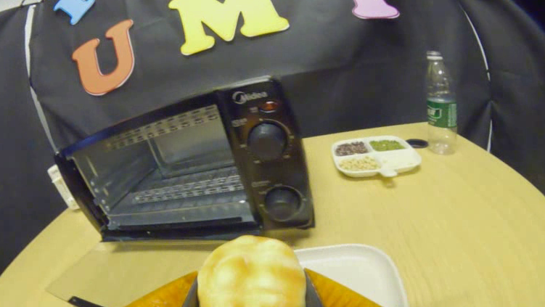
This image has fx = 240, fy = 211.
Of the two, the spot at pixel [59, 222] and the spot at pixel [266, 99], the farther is the spot at pixel [59, 222].
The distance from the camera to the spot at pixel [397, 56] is 58.6 cm.
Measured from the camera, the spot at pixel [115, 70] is 64.1 cm away.
